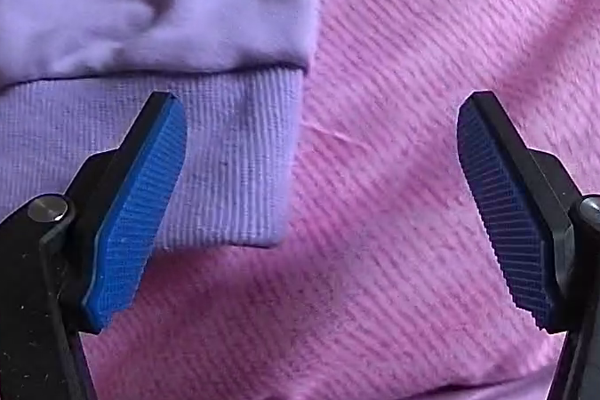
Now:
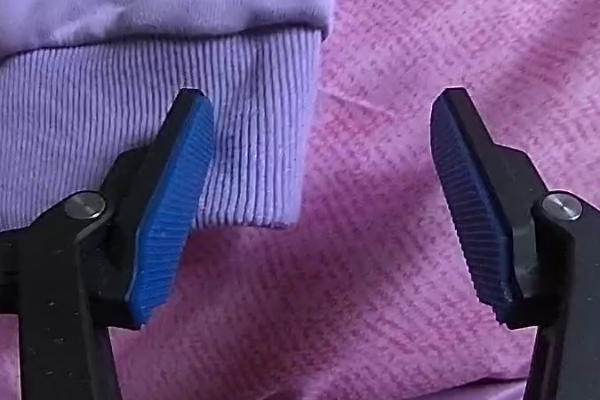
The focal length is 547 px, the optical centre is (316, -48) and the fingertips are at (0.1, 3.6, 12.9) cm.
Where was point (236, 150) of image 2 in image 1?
[229, 176]
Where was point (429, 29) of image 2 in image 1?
[400, 69]
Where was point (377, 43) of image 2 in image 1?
[352, 81]
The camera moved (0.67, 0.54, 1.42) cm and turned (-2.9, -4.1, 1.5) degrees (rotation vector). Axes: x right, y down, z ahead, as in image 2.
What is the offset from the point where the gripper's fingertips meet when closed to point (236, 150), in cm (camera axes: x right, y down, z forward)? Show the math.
Match in image 1: (229, 176)
Lens distortion: large, but it has little effect on this depth
With the camera's turn undone = (229, 176) rotated by (2.9, 4.1, -1.5) degrees = (275, 144)
Shift in x = 275 - 236 = 39 px
Pixels from centre = 275 - 316 = -41 px
Depth = (focal length × move right - pixels from centre × move ahead) / shift = (547 × 0.67 - (-41) × 1.42) / 39 = (366.49 - (-58.22)) / 39 = 424.71 / 39 = 10.9 cm
Right of the camera ≈ -1.7 cm
Down from the camera ≈ 4.2 cm
From the fingertips = (right, down, depth) - fingertips = (-1.7, 4.2, 10.9) - (0.1, 3.6, 12.9) = (-1.8, 0.6, -2.0) cm
Between the fingers? yes
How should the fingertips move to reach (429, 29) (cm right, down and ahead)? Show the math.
Match in image 1: (400, 69)
Lens distortion: small
With the camera's turn undone = (400, 69) rotated by (2.9, 4.1, -1.5) degrees = (442, 39)
Shift in x = 442 - 429 = 13 px
Pixels from centre = 442 - 316 = 126 px
Depth = (focal length × move right - pixels from centre × move ahead) / shift = (547 × 0.67 - 126 × 1.42) / 13 = (366.49 - 178.92) / 13 = 187.57 / 13 = 14.4 cm
Right of the camera = (x - centre x) × depth / focal length = (429 - 316) × 14.4 / 547 = 3.0 cm
Down from the camera = (y - centre y) × depth / focal length = (29 - (-48)) × 14.4 / 547 = 2.0 cm
From the fingertips = (right, down, depth) - fingertips = (3.0, 2.0, 14.4) - (0.1, 3.6, 12.9) = (2.9, -1.6, 1.5) cm
Between the fingers? no
